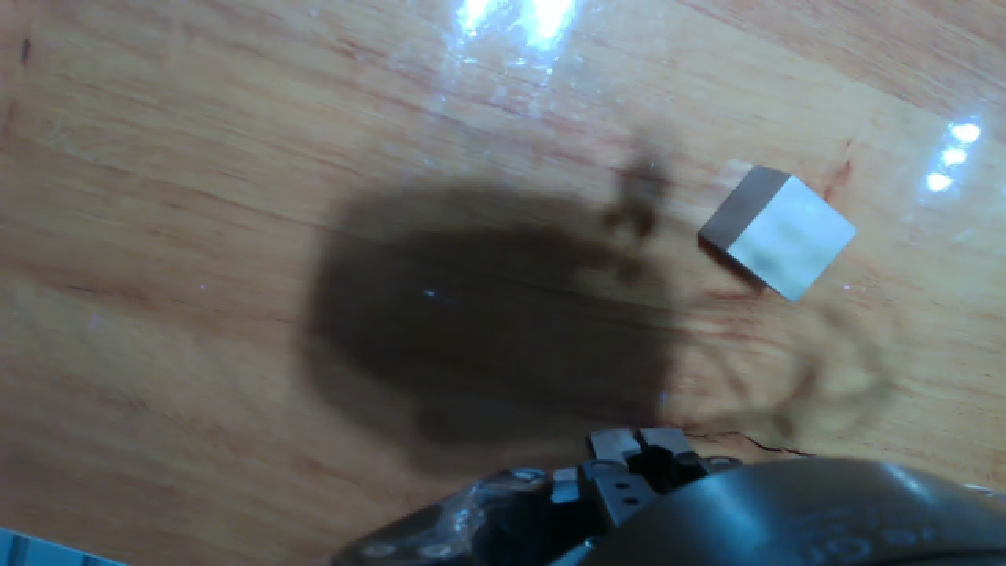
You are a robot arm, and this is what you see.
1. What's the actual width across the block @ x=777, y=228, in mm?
A grasp on the block @ x=777, y=228 requires a jaw opening of about 66 mm.
